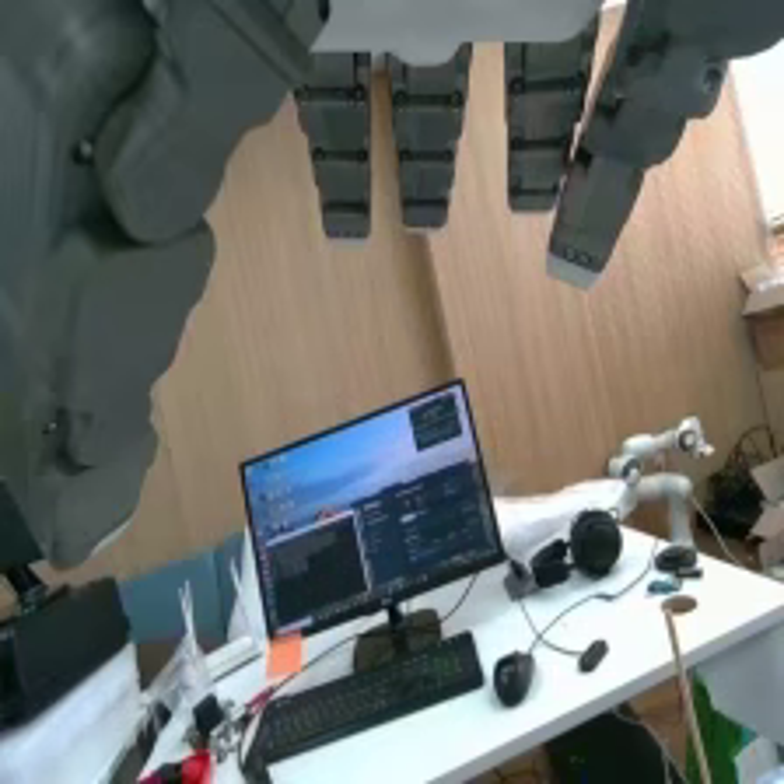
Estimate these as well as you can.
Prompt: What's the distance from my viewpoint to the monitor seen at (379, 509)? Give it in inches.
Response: About 42.5 inches

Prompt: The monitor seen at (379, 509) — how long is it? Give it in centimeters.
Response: About 53.5 centimeters

